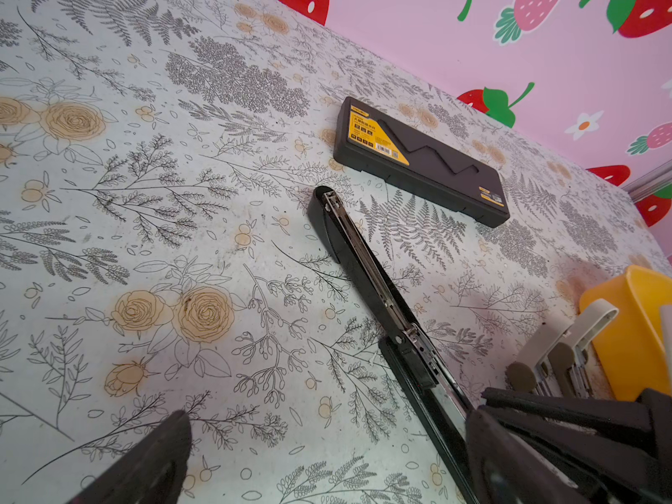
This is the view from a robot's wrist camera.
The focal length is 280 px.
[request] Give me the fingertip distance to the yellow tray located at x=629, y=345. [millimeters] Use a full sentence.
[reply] From the end effector fingertips to the yellow tray it is 411 mm.
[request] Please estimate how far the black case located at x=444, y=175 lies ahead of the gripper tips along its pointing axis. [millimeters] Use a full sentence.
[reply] Projected onto the approach axis, the distance from the fingertips to the black case located at x=444, y=175 comes to 301 mm.
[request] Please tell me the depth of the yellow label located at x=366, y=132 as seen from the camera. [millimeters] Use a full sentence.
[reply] Looking through the camera, the yellow label located at x=366, y=132 is about 328 mm away.
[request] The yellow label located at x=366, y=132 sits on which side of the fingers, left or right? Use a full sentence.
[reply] Horizontally, the yellow label located at x=366, y=132 is offset from the gripper to the right.
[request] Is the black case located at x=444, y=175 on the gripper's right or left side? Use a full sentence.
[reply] Relative to the gripper, the black case located at x=444, y=175 is on the right.
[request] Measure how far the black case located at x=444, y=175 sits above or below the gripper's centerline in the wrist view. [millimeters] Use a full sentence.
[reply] In the tool frame, the up-or-down offset from the tool line to the black case located at x=444, y=175 is 21 mm up.
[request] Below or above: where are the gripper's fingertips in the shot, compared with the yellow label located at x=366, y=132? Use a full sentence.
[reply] The gripper's fingertips appear below the yellow label located at x=366, y=132 in the shot.
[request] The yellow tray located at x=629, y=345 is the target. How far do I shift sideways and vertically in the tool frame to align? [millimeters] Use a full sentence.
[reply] The in-plane displacement from the gripper axis to the yellow tray located at x=629, y=345 amounts to 343 mm right and 133 mm down.
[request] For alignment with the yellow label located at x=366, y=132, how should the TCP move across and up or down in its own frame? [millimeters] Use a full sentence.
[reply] The alignment correction needed for the yellow label located at x=366, y=132 in the tool frame is 45 mm right and 69 mm up.
